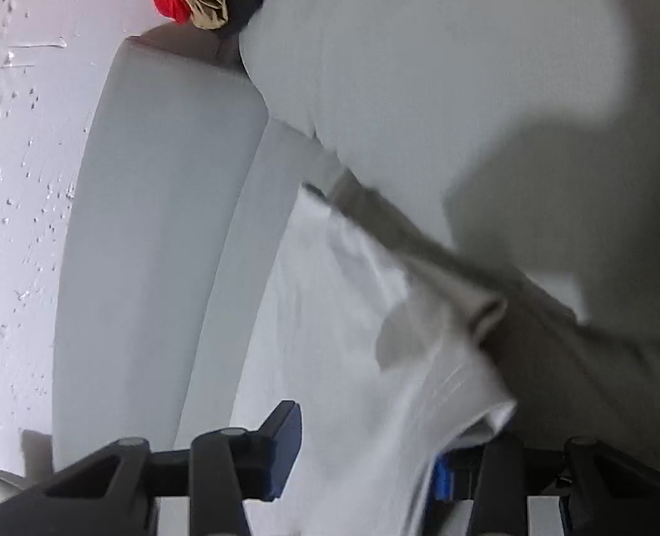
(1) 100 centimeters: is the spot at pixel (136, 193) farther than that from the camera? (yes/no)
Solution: No.
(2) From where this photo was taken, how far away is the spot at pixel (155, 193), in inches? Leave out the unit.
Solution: 21.9
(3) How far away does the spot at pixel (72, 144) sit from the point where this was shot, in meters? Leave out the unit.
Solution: 0.615
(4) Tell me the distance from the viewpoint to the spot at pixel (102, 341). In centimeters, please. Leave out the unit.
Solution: 63.1
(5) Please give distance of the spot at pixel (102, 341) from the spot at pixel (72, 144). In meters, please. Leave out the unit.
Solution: 0.295
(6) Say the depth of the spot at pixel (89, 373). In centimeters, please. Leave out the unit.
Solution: 65.5
